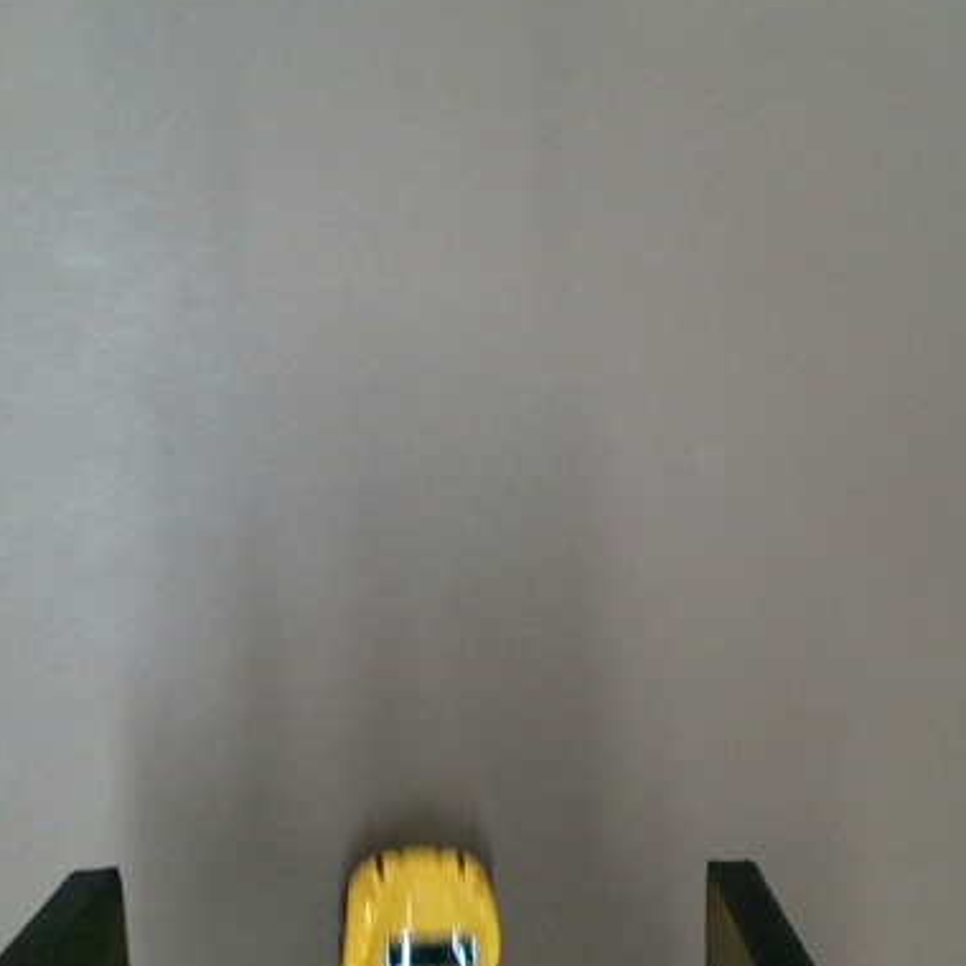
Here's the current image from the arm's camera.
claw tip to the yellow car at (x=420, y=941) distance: 12.5 centimetres
